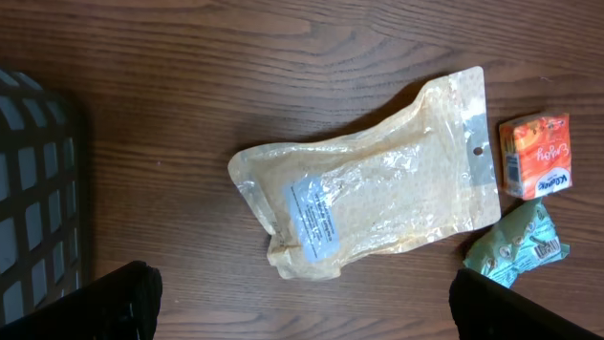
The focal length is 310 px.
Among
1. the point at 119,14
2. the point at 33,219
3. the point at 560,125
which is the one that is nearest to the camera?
the point at 33,219

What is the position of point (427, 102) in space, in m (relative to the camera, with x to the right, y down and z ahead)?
(0.108, -0.058, 0.267)

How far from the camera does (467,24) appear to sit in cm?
27.7

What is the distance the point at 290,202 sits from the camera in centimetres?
25.5

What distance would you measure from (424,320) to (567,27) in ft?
1.08

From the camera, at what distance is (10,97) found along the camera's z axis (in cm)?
16.7

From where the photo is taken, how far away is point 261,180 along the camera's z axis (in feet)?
0.84

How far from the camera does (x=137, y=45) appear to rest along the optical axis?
0.818ft

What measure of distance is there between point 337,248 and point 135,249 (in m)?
0.19

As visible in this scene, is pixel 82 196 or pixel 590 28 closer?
pixel 82 196

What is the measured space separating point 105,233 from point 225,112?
15.7 centimetres

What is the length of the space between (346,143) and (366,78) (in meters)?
0.07

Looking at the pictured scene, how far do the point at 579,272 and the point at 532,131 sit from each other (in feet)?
0.68

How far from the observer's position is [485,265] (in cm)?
29.7

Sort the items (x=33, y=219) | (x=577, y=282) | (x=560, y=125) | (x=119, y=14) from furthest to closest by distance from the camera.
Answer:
(x=577, y=282) → (x=560, y=125) → (x=119, y=14) → (x=33, y=219)

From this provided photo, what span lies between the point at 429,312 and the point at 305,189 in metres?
0.22

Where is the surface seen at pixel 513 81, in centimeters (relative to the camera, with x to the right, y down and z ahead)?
(20.3, -8.5, 29.5)

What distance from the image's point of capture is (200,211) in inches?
11.29

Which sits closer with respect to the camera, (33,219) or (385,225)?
(33,219)

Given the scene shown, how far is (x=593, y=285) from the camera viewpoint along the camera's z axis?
364 mm

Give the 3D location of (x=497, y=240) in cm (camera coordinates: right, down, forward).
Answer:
(19.3, 7.0, 30.4)

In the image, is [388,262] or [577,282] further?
[577,282]

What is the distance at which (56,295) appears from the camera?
0.694 ft
